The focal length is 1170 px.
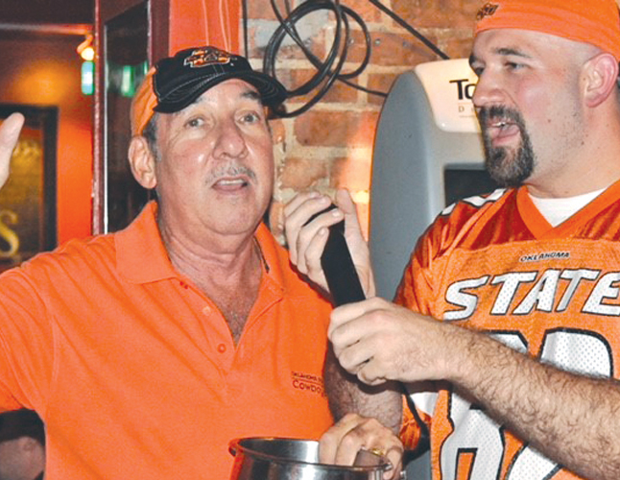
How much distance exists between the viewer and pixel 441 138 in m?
2.62

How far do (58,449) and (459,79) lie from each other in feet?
4.03

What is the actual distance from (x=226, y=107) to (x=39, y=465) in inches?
73.0

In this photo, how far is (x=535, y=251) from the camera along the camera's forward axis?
208 cm

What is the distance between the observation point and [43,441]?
3.71 metres

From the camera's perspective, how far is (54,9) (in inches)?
203

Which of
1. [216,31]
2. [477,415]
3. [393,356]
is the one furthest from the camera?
[216,31]

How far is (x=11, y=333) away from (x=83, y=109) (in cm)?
516

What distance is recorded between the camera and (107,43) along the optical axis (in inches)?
124

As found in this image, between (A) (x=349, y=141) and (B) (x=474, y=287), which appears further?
(A) (x=349, y=141)

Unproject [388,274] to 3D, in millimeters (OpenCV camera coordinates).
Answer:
(183, 80, 2732)

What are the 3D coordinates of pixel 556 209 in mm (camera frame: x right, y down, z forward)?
(450, -55, 2139)

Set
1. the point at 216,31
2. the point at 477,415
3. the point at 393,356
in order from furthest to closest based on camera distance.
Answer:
1. the point at 216,31
2. the point at 477,415
3. the point at 393,356

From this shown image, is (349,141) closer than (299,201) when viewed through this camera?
No

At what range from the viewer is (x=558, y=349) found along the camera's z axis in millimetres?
1965

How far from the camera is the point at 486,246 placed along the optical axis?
2154 mm

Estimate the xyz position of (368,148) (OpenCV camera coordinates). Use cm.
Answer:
(14, -23, 291)

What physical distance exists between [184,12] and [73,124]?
4460 mm

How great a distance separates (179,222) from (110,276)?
19 centimetres

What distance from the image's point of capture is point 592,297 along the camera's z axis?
1.96 metres

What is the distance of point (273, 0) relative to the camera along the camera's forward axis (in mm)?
2803

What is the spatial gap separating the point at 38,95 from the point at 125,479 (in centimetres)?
522
